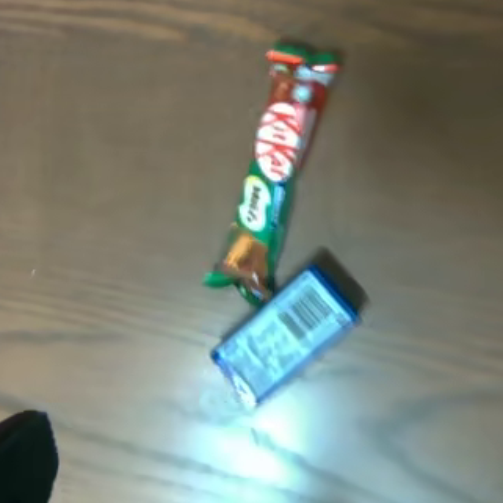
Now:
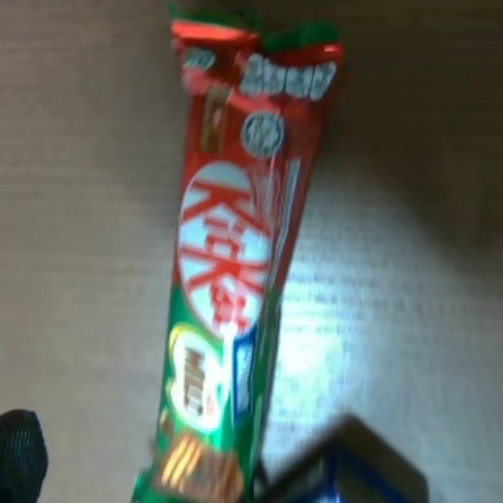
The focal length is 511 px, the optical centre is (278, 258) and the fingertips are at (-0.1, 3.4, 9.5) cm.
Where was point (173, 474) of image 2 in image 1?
[232, 257]
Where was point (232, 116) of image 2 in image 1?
[290, 86]
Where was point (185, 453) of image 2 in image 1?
[242, 244]
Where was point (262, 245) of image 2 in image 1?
[296, 139]
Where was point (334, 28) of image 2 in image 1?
[334, 57]
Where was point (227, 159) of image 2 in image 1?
[286, 101]
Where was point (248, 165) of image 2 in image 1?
[295, 104]
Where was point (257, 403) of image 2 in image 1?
[281, 225]
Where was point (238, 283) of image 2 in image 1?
[283, 155]
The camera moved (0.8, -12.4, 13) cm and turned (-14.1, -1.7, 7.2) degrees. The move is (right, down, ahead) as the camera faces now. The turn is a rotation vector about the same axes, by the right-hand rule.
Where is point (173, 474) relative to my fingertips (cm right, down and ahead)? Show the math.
Same point in image 1: (232, 257)
Lens distortion: small
Corrected for the turn = (232, 257) rotated by (14.1, 1.7, -7.2) degrees = (238, 134)
Parallax in y = 134 - 474 = -340 px
Pixels from centre = 134 - 258 = -124 px
Depth = (focal length · move down - pixels from centre · move ahead) / parallax = (511 · (-12.4) - (-124) · 13) / (-340) = (-6336.4 - (-1612)) / (-340) = -4724.4 / (-340) = 13.9 cm
Right of the camera = (x - centre x) · depth / focal length = (173 - 278) · 13.9 / 511 = -2.9 cm
Down from the camera = (y - centre y) · depth / focal length = (474 - 258) · 13.9 / 511 = 5.9 cm
From the fingertips = (right, down, depth) - fingertips = (-2.9, 5.9, 13.9) - (-0.1, 3.4, 9.5) = (-2.8, 2.5, 4.4) cm
Would closing now pinch that exact spot? no
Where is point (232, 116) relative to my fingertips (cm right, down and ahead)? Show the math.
Same point in image 1: (290, 86)
Lens distortion: small
Corrected for the turn = (290, 86) rotated by (14.1, 1.7, -7.2) degrees = (275, -71)
Parallax in y = -71 - 116 = -187 px
Pixels from centre = -71 - 258 = -329 px
Depth = (focal length · move down - pixels from centre · move ahead) / parallax = (511 · (-12.4) - (-329) · 13) / (-187) = (-6336.4 - (-4277)) / (-187) = -2059.4 / (-187) = 11.0 cm
Right of the camera = (x - centre x) · depth / focal length = (232 - 278) · 11.0 / 511 = -1.0 cm
Down from the camera = (y - centre y) · depth / focal length = (116 - 258) · 11.0 / 511 = -3.1 cm
From the fingertips = (right, down, depth) - fingertips = (-1.0, -3.1, 11.0) - (-0.1, 3.4, 9.5) = (-0.9, -6.5, 1.5) cm
Would closing now pinch that exact spot? no
